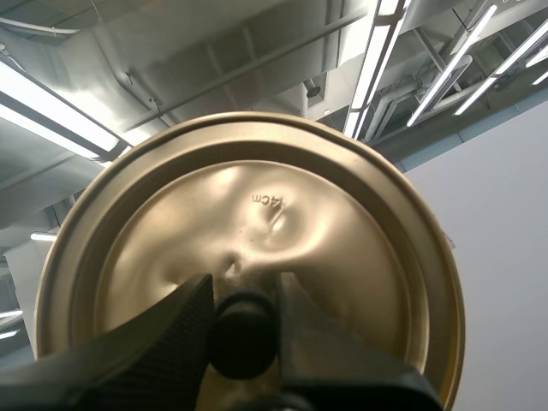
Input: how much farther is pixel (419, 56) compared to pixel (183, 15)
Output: 1.4 meters
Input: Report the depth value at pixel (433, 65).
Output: 3.0 meters
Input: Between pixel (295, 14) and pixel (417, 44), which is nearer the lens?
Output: pixel (295, 14)
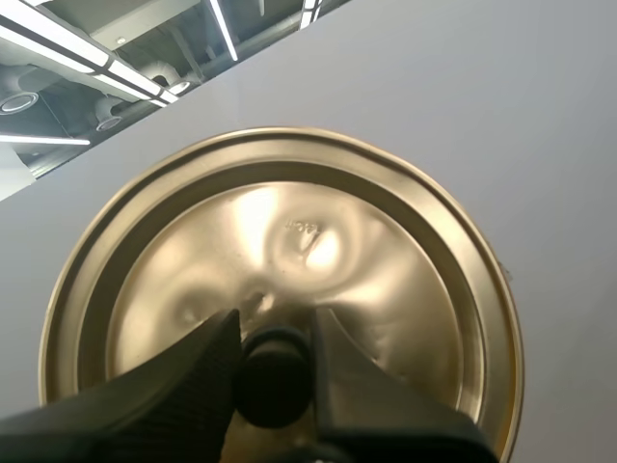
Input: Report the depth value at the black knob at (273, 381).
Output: 0.1 meters
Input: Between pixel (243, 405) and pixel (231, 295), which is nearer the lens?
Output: pixel (243, 405)
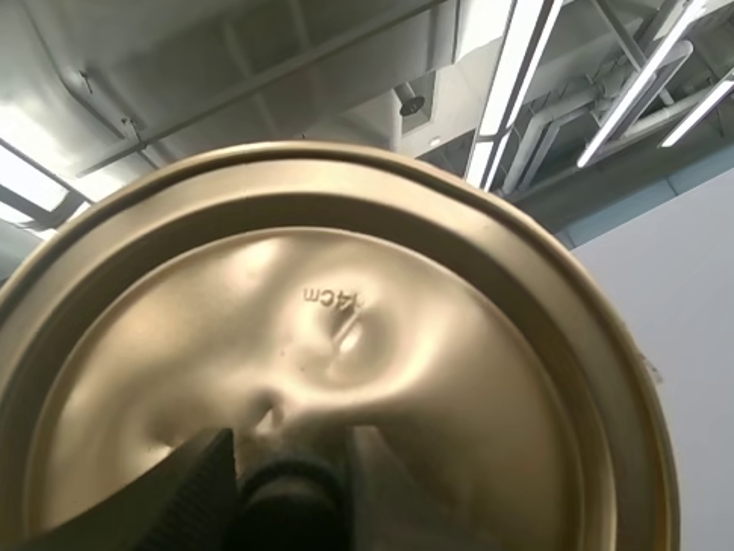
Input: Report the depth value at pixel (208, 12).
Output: 1.4 meters
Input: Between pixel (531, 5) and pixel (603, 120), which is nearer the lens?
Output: pixel (531, 5)
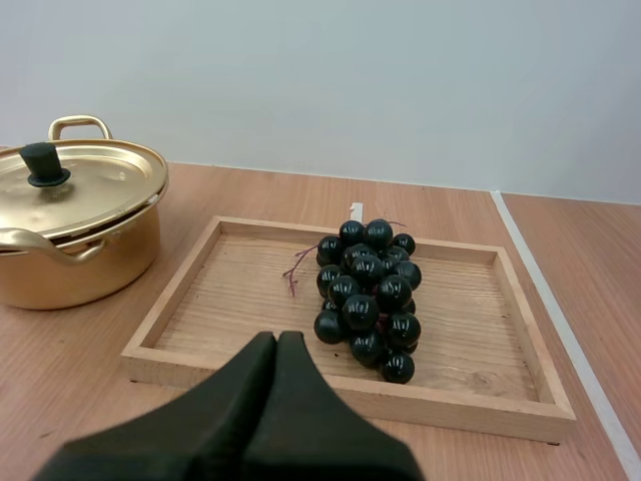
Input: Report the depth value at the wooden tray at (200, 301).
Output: 0.3 meters
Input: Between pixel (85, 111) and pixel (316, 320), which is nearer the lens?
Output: pixel (316, 320)
